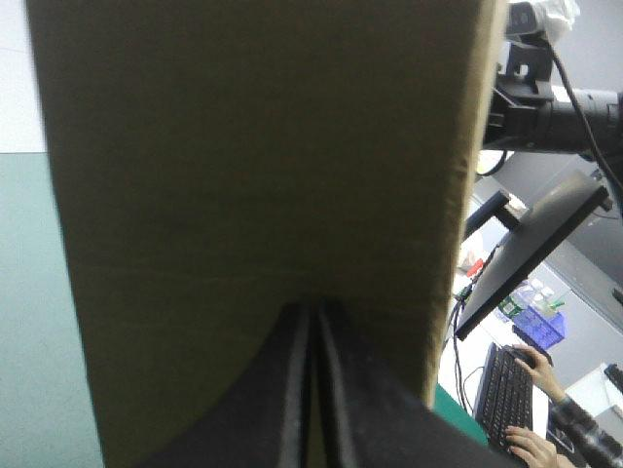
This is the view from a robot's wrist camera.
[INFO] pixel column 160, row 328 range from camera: 0.126 meters
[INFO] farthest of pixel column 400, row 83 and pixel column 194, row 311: pixel column 194, row 311
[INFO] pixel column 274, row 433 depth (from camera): 0.066 meters
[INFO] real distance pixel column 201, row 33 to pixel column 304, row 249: 0.052 meters
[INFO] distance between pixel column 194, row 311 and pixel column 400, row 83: 0.074 meters
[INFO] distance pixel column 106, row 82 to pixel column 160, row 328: 0.062 meters
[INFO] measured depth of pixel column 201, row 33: 0.100 meters
